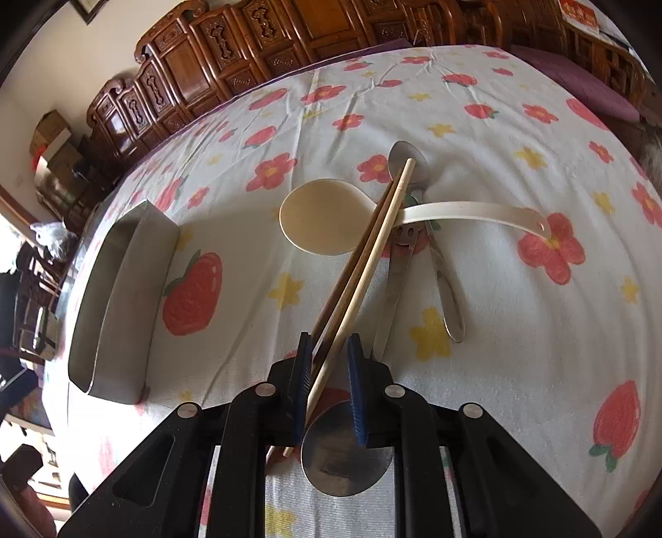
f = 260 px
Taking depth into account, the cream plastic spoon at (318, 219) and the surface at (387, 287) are 0.058 meters apart.
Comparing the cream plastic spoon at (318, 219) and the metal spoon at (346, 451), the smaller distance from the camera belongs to the metal spoon.
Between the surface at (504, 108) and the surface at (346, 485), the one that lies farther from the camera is the surface at (504, 108).
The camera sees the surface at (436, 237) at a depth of 0.142 meters.
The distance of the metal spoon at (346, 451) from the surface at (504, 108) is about 0.320 meters.
